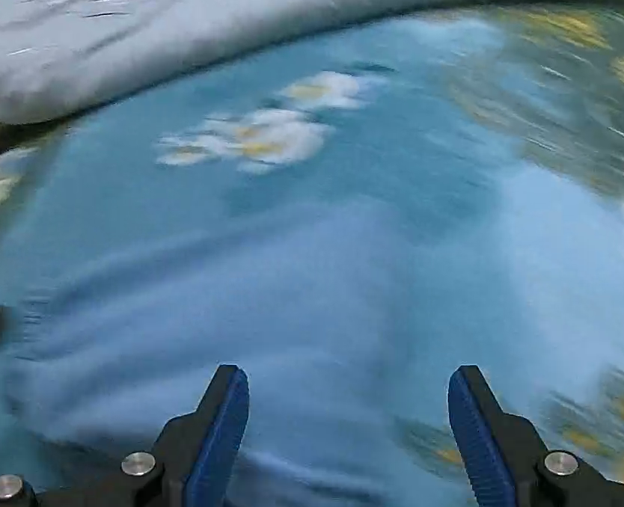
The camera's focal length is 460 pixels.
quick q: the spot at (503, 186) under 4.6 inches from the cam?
No
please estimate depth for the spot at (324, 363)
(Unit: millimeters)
185 millimeters
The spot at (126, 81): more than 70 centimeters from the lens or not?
No
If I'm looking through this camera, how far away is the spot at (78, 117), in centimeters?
62.0 centimeters
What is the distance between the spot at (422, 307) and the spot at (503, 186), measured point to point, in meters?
0.109 meters
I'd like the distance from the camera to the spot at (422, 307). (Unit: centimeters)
24.0 centimeters
